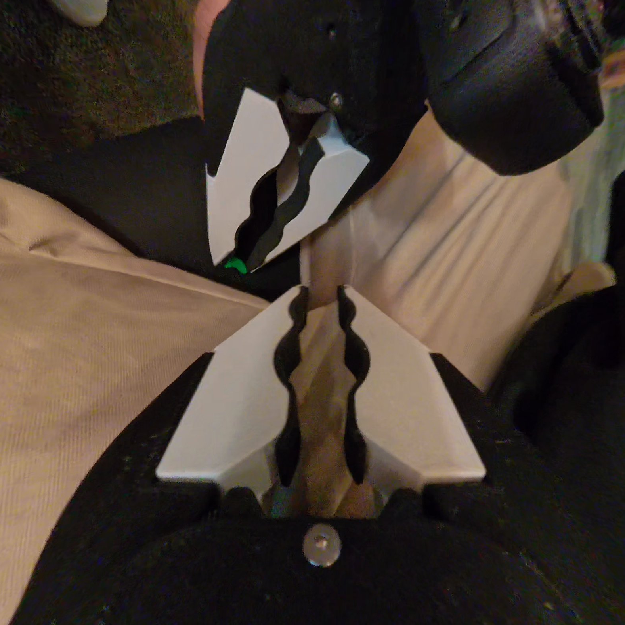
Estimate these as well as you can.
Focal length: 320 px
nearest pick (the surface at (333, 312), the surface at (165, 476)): The surface at (165, 476).
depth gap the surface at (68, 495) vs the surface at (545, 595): 6.5 centimeters.
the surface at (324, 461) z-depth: 14.3 centimeters.
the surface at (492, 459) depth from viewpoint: 6.4 centimeters.
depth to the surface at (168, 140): 22.0 centimeters.
